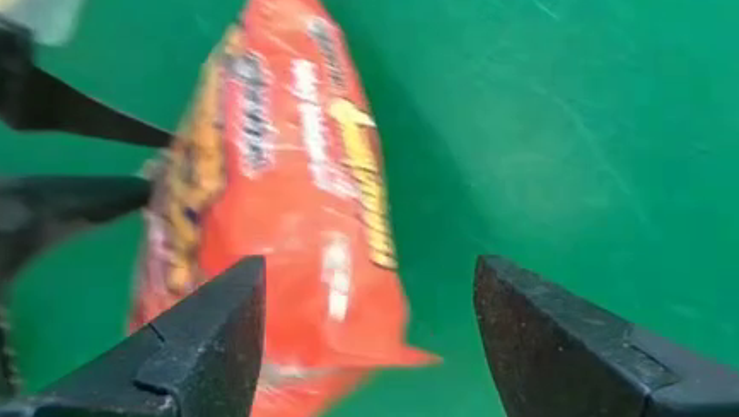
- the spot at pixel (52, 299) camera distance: 27.9 cm
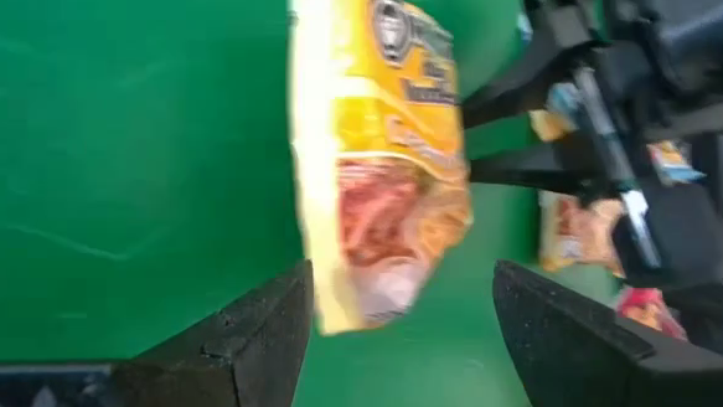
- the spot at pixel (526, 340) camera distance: 8.7 cm
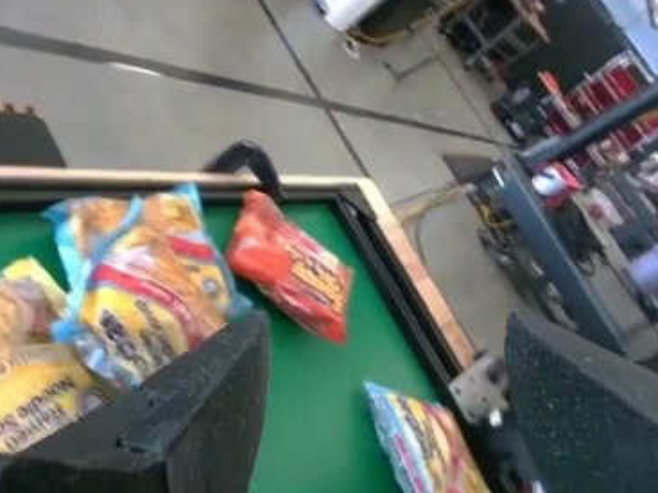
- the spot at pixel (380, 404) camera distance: 58.0 cm
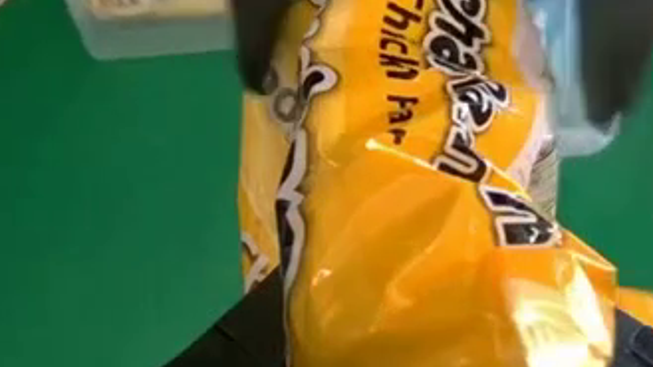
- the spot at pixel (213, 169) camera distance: 48.6 cm
